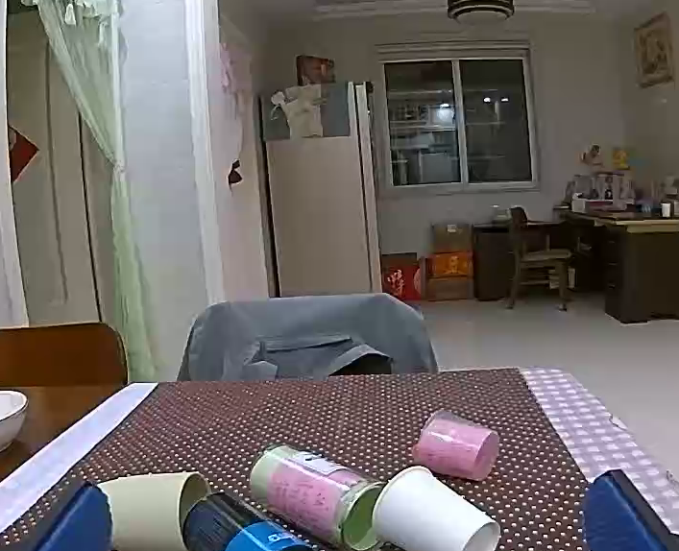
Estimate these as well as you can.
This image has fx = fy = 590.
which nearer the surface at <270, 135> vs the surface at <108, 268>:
The surface at <108, 268>.
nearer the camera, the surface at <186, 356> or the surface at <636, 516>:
The surface at <636, 516>.
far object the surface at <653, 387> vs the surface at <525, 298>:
The surface at <525, 298>.
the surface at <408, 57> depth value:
16.3ft.
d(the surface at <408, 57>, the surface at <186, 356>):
14.4ft.
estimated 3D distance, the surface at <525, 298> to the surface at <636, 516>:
16.0ft.
